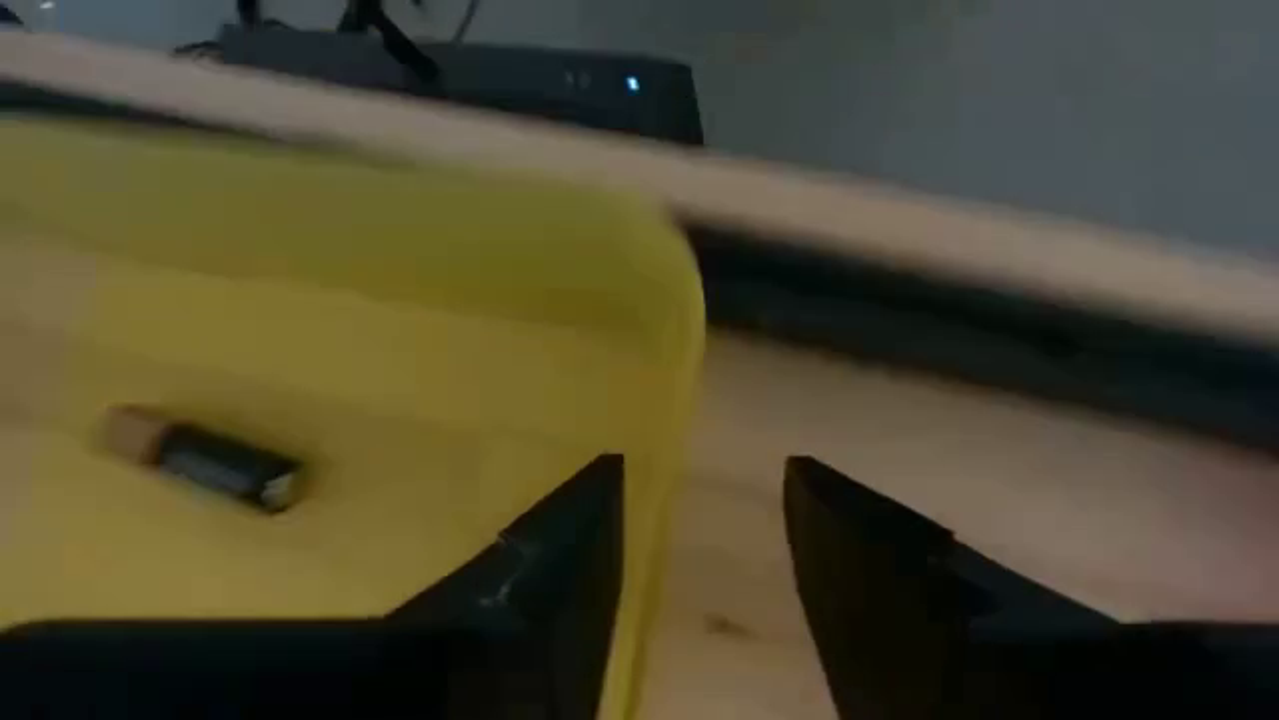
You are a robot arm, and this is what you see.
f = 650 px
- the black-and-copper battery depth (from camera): 16cm
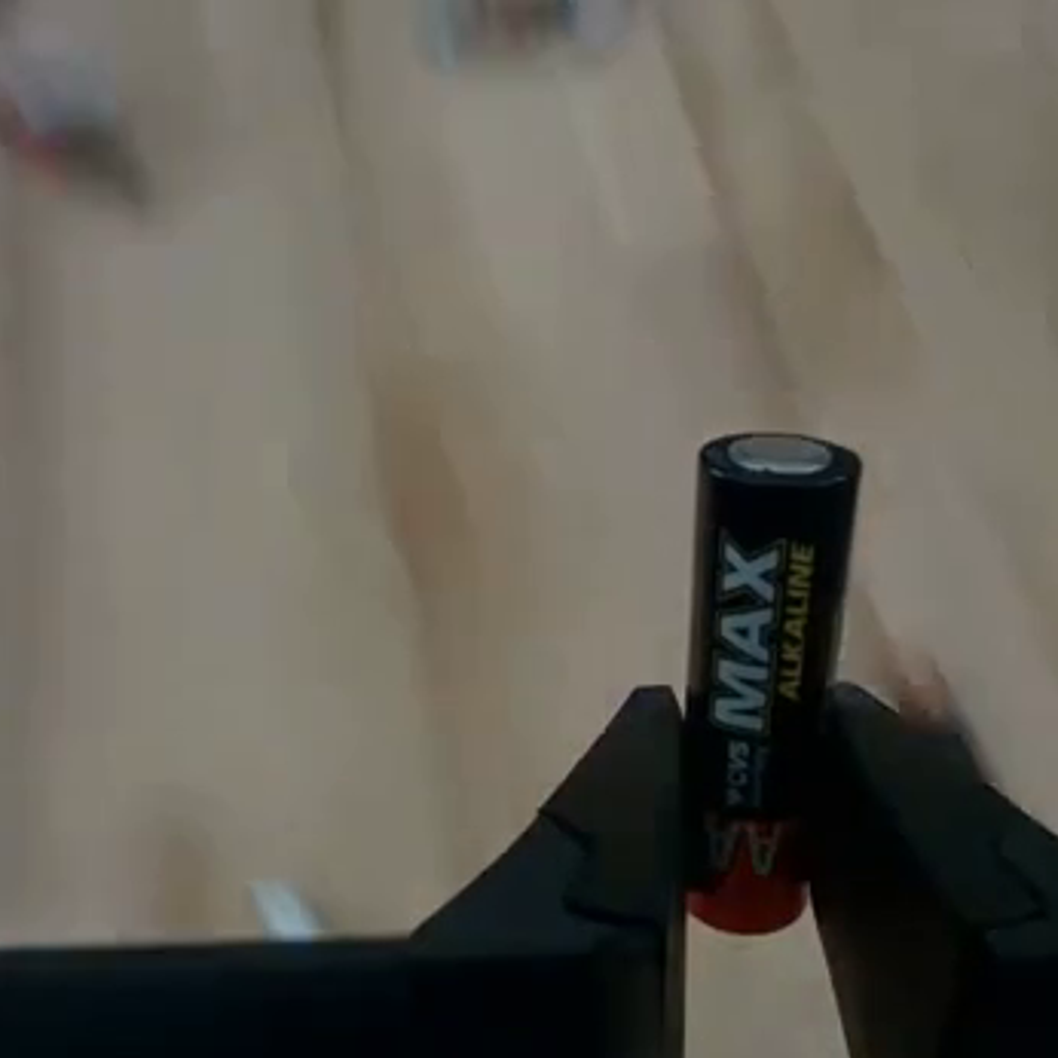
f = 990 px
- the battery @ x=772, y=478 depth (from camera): 8cm
